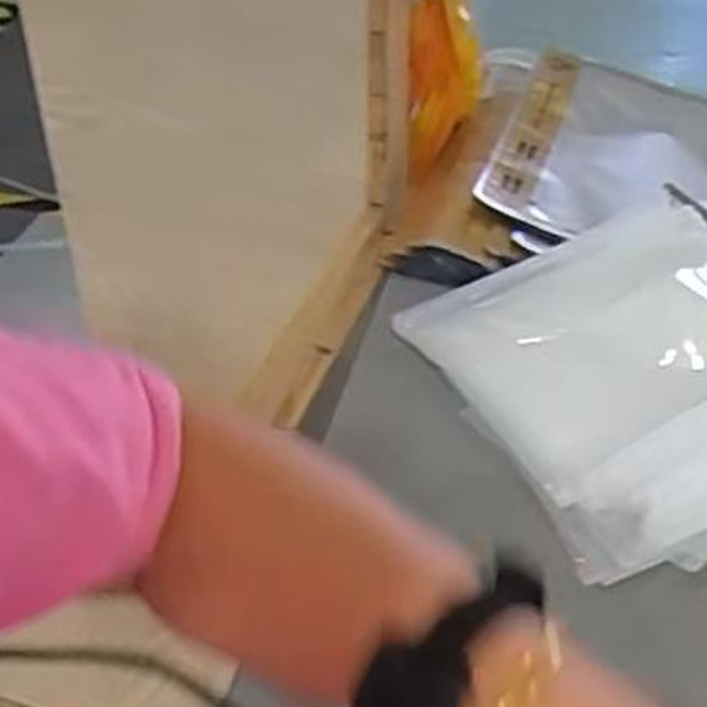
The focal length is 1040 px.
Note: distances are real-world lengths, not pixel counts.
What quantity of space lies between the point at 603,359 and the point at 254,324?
1.314ft

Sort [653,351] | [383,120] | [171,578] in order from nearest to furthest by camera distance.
[171,578], [653,351], [383,120]

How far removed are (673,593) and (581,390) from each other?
0.463 ft

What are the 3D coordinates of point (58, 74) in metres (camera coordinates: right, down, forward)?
(-0.243, -0.231, 0.871)

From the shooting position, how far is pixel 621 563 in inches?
21.39

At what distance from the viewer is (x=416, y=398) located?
653 millimetres

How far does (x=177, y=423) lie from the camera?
0.376 metres

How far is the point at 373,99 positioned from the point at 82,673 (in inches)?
19.58

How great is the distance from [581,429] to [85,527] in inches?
13.24

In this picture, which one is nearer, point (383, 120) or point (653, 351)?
point (653, 351)

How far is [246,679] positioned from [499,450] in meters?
0.262

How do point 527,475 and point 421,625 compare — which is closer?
point 421,625

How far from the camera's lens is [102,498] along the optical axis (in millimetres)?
340

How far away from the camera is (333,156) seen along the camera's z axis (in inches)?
33.52

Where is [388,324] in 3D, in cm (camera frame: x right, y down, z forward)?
(2.3, -1.9, 67.1)

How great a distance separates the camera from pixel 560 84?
0.831 metres

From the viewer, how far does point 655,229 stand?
0.724 meters

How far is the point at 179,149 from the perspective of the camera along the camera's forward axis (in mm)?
902

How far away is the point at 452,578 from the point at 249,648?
77 millimetres

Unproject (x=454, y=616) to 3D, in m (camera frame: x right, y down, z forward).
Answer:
(0.033, 0.084, 0.340)

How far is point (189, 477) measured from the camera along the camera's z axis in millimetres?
377

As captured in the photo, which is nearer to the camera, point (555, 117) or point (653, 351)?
point (653, 351)

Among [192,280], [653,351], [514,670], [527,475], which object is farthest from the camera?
[192,280]
